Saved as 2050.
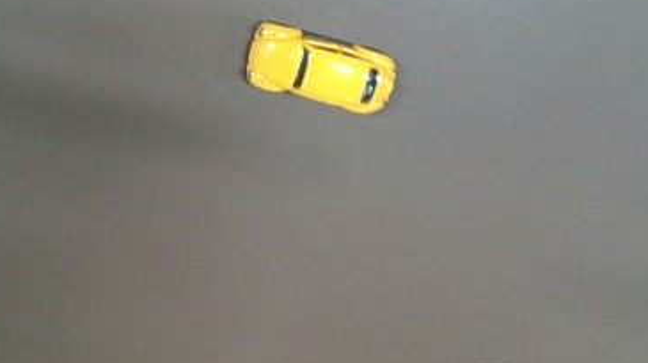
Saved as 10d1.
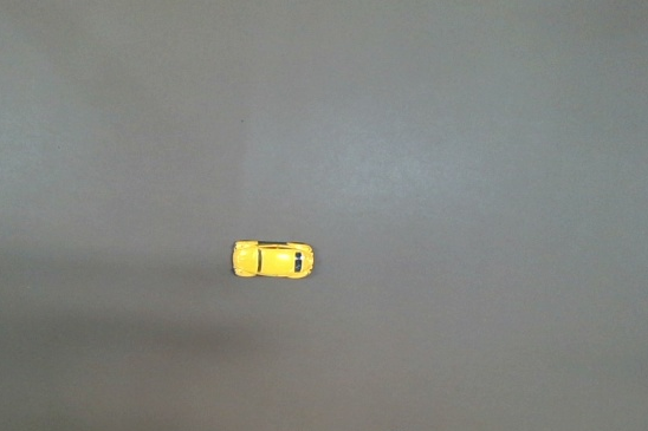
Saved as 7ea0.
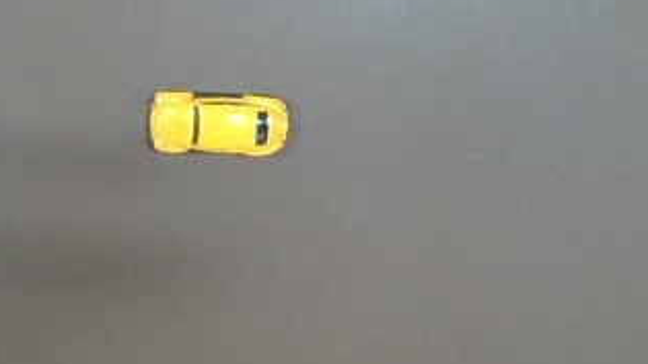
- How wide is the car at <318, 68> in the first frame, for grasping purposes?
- about 44 mm
